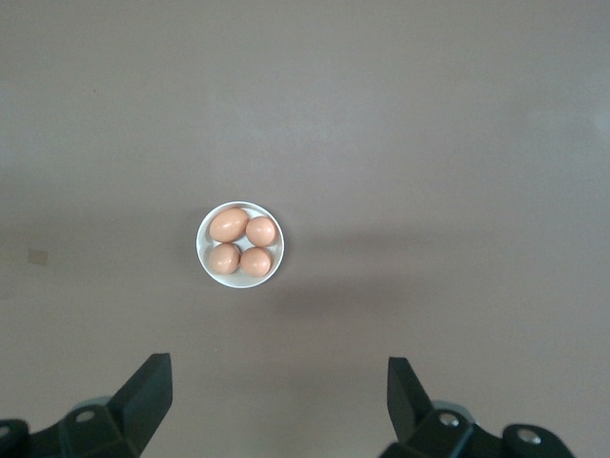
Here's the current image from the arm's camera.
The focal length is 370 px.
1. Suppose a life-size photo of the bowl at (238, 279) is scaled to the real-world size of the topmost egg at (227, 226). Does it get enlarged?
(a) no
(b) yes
a
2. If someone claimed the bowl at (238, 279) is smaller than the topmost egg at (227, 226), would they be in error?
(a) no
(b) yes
b
